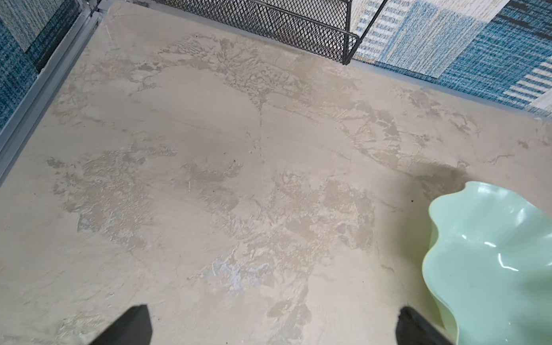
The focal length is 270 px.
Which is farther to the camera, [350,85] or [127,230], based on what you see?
[350,85]

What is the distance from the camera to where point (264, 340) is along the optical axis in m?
0.272

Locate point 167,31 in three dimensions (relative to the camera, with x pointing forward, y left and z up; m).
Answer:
(0.412, 0.170, 0.206)

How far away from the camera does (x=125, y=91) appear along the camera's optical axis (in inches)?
13.89

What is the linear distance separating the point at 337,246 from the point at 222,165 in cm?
17.2

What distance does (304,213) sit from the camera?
33.8cm

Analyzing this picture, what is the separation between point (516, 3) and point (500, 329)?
0.434 m

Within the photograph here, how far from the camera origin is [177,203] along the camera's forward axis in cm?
30.8

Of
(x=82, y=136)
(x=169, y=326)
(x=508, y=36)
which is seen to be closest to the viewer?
(x=169, y=326)

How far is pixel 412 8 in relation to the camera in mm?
428

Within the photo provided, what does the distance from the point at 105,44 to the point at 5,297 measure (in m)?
0.311

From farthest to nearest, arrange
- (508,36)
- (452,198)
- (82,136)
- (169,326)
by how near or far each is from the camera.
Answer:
(508,36) > (452,198) > (82,136) > (169,326)

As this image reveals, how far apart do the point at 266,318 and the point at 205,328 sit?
0.204ft

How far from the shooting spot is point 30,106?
1.064 ft

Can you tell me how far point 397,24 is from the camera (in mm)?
450

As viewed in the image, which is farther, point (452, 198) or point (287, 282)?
point (452, 198)

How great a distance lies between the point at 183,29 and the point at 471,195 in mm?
473

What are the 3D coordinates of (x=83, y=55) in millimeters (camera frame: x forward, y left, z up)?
(362, 266, 150)

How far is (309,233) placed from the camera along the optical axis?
32.9cm

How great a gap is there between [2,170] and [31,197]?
48 mm

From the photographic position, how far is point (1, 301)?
23.7cm

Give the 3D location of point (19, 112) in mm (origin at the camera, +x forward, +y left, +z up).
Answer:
(345, 338, 73)
